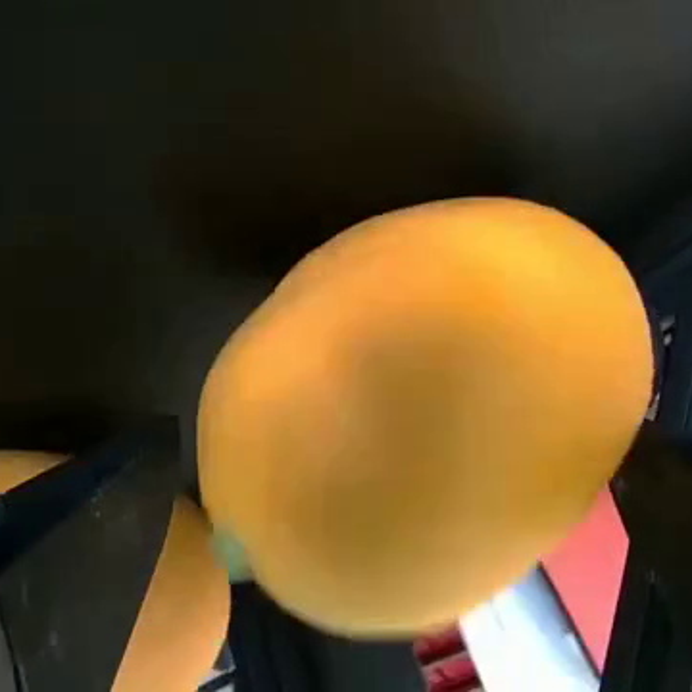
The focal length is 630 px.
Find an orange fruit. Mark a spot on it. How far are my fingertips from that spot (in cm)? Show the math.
Where the fingertips would meet: at (409, 453), depth ≈ 10.9 cm
Orange fruit: at (423, 416), depth ≈ 8.2 cm
Ahead = object depth - fingertip depth = 8.2 - 10.9 = -2.7 cm
Right of the fingertips ≈ -0.1 cm
Down from the fingertips ≈ -1.0 cm
Straight-line distance = √(ahead² + right² + down²) = √((-2.7)² + (-0.1)² + (-1.0)²) = 2.9 cm
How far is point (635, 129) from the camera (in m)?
0.110
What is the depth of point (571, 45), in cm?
8.7
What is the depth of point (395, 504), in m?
0.083
